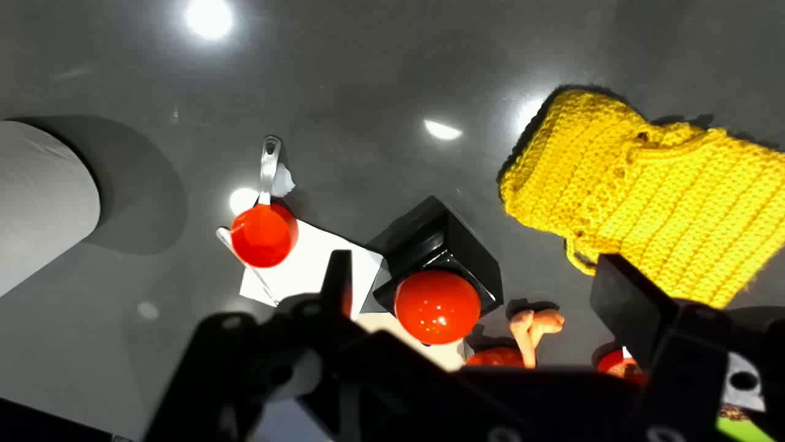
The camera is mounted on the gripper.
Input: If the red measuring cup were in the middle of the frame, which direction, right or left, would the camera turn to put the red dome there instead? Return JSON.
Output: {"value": "right"}
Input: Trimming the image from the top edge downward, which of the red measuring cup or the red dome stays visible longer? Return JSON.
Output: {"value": "the red dome"}
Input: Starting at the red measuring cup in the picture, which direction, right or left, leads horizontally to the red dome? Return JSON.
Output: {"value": "right"}
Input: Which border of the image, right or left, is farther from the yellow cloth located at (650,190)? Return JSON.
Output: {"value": "left"}
